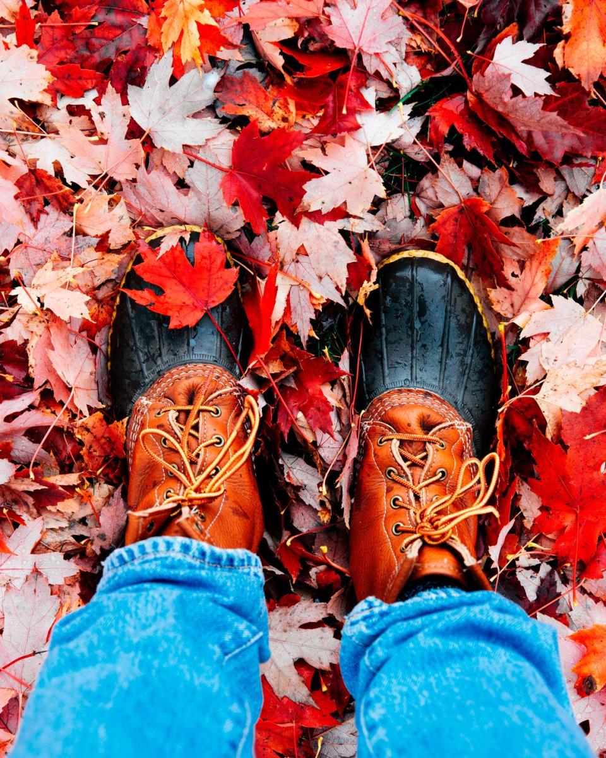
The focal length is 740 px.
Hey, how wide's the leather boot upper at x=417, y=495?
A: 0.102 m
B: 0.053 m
A

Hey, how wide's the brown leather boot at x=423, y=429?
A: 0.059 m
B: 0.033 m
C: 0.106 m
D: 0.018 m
C

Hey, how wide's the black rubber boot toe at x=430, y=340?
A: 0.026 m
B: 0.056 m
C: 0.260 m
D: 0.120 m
D

